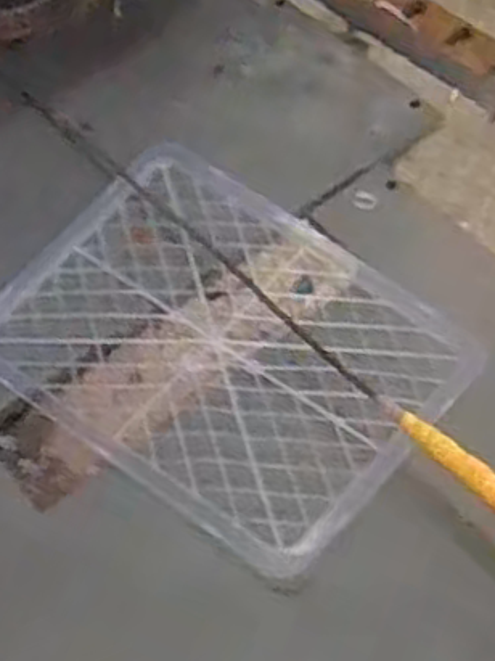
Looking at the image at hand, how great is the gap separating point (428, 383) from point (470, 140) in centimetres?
32.4

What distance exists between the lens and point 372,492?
2.771 ft

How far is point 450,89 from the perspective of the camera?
116.8 centimetres

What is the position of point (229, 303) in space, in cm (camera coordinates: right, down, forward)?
(-1.8, -2.6, 98.9)

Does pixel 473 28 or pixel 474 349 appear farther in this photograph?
pixel 473 28

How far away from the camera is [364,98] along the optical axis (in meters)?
1.150

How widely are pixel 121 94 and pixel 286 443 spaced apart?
1.611 ft

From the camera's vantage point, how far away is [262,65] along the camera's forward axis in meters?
1.192

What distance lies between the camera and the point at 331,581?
32.04 inches

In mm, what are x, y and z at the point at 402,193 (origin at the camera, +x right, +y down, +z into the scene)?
(160, -141, 1068)

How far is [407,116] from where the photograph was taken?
1133mm

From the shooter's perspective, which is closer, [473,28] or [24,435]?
[24,435]

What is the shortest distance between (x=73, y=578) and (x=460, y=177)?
56.5 centimetres

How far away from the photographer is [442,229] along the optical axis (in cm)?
104.6

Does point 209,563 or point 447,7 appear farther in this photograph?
point 447,7

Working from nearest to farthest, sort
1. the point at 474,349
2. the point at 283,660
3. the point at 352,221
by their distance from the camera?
the point at 283,660 < the point at 474,349 < the point at 352,221

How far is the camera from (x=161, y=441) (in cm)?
90.1

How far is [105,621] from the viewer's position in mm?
833

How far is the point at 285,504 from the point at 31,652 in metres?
0.238

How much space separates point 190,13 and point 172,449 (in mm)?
602

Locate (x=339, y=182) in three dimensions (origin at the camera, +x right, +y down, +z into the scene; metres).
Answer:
(0.096, -0.154, 1.076)

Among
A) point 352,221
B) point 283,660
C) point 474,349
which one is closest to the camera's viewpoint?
point 283,660

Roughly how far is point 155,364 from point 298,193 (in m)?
0.236
